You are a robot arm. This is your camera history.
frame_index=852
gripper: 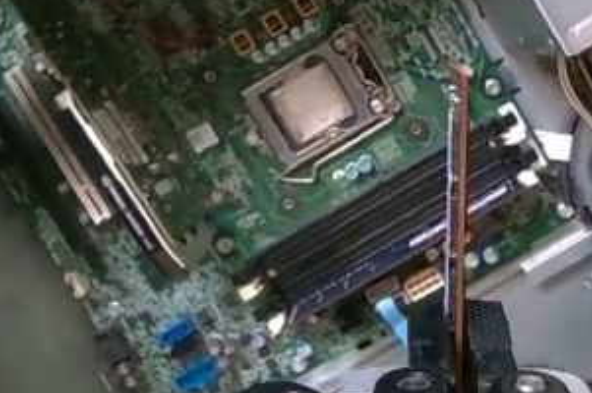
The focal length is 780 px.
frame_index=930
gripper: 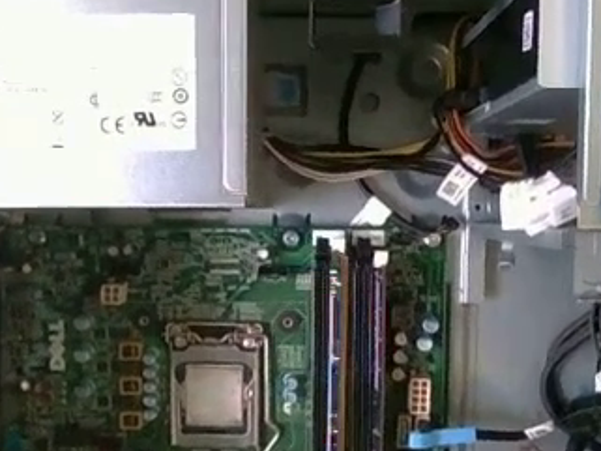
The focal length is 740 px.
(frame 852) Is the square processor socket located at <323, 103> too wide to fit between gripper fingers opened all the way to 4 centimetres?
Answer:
Yes
